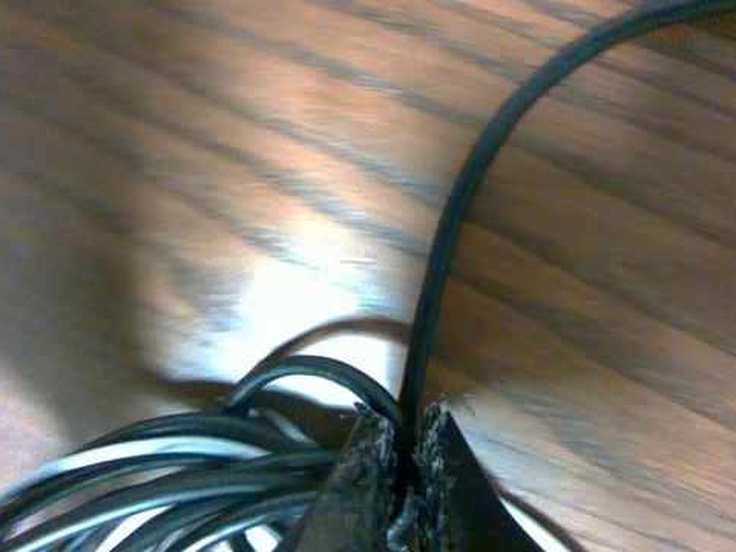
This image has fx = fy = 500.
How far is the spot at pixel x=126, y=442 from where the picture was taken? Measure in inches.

4.5 in

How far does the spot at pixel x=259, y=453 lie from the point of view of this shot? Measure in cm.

10.9 cm

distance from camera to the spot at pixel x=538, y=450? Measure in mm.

107 mm

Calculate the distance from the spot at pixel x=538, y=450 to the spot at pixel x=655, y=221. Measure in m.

0.054 m

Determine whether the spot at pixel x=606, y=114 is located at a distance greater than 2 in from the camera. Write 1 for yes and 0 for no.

1

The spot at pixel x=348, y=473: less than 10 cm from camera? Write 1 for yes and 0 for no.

1

